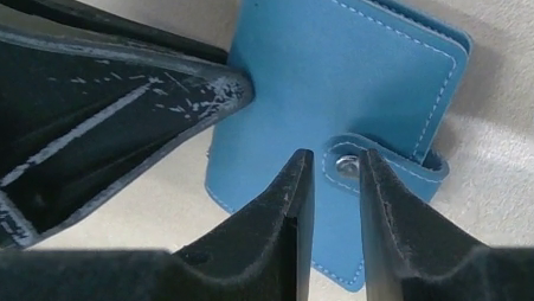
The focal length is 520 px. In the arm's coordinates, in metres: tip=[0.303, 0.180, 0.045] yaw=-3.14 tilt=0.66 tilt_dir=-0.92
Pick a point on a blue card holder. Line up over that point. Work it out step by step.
Blue card holder: pixel (354, 62)
Where the gripper would land: (358, 136)
Error right in the image ≈ -0.001 m
Error up in the image ≈ 0.024 m
Image right, in the arm's axes = (cos(yaw), sin(yaw)) = (cos(-3.14), sin(-3.14)) = (-1.000, -0.002)
Image up, in the arm's axes = (-sin(yaw), cos(yaw)) = (0.002, -1.000)
Move = error right × image right + error up × image up = -0.001 × (-1.000, -0.002) + 0.024 × (0.002, -1.000) = (0.001, -0.024) m
Goal = tip + move = (0.303, 0.180) + (0.001, -0.024) = (0.304, 0.156) m
Length of the move = √(0.001² + (-0.024)²) = 0.024 m
Lined up already (within 0.02 m)? 0.024 ≥ 0.02, so no
